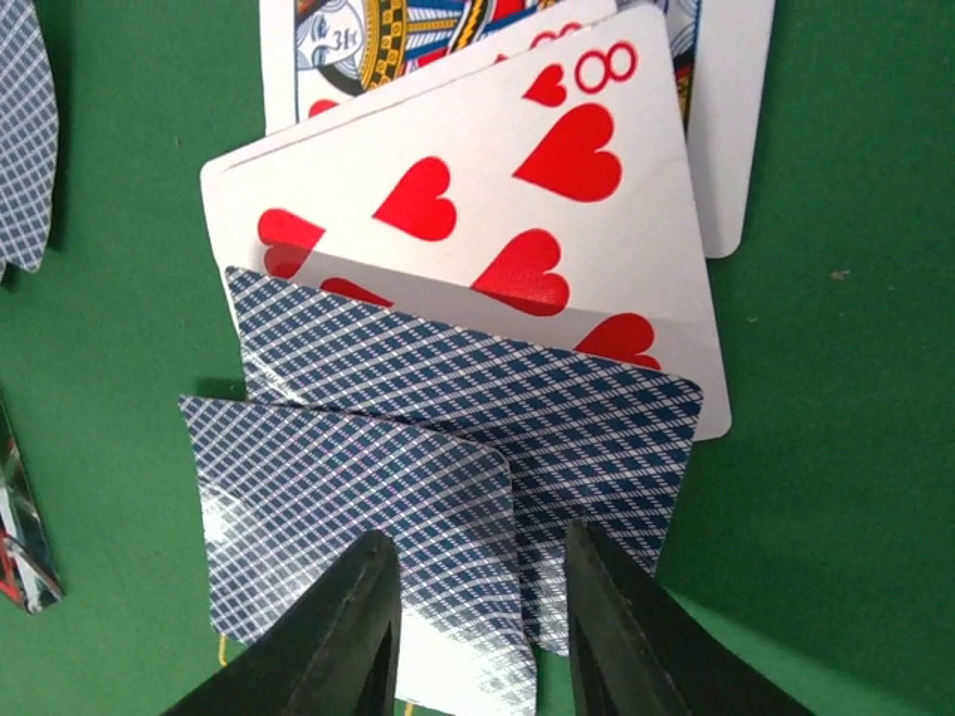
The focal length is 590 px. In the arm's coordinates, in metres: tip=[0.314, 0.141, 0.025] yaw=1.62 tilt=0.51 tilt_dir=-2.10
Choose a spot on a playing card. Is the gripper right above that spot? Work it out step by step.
Playing card: pixel (293, 481)
Where the gripper would land: (492, 549)
Error right in the image ≈ -0.046 m
Error up in the image ≈ 0.004 m
Image right, in the arm's axes = (cos(yaw), sin(yaw)) = (cos(1.62), sin(1.62)) = (-0.049, 0.999)
Image up, in the arm's axes = (-sin(yaw), cos(yaw)) = (-0.999, -0.049)
Move = error right * image right + error up * image up = -0.046 * (-0.049, 0.999) + 0.004 * (-0.999, -0.049) = (-0.002, -0.046) m
New position = tip + move = (0.314, 0.141) + (-0.002, -0.046) = (0.312, 0.095) m
Distance to move = sqrt((-0.002)^2 + (-0.046)^2) = 0.046 m
Lined up (within 0.02 m)? 0.046 >= 0.02, so no
